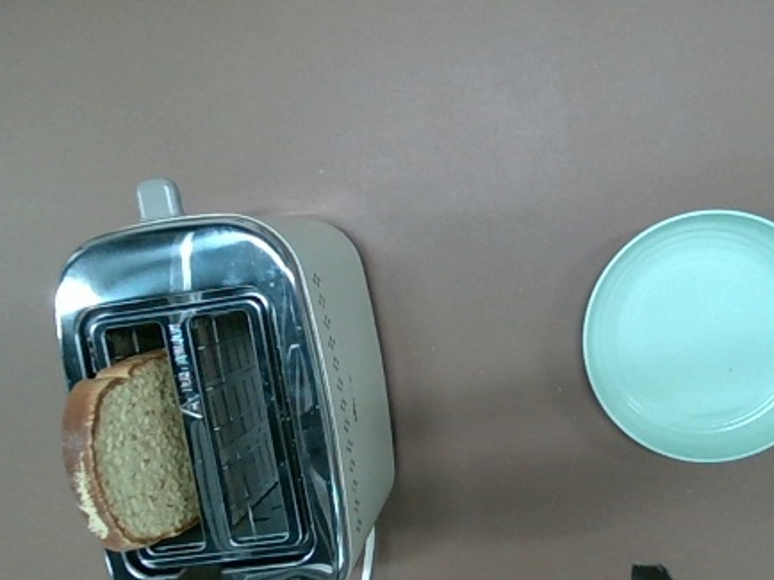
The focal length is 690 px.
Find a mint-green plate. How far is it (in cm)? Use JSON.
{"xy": [710, 332], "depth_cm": 55.3}
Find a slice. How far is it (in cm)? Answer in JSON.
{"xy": [123, 434], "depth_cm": 37.9}
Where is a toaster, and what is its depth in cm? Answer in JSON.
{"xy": [255, 306], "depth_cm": 39.0}
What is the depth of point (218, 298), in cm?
38.9
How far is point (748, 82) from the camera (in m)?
0.532
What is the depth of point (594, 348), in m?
0.549
